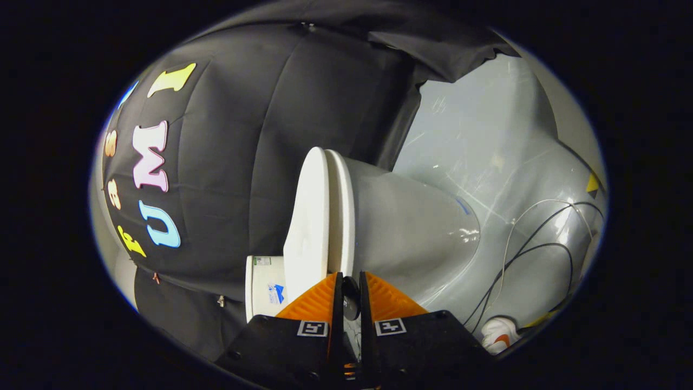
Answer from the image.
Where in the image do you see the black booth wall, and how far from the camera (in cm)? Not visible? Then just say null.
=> [232, 162], 47.2cm
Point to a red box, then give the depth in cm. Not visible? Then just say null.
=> null
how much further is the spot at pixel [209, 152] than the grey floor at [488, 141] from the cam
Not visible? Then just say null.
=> approximately 21.7cm
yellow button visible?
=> no
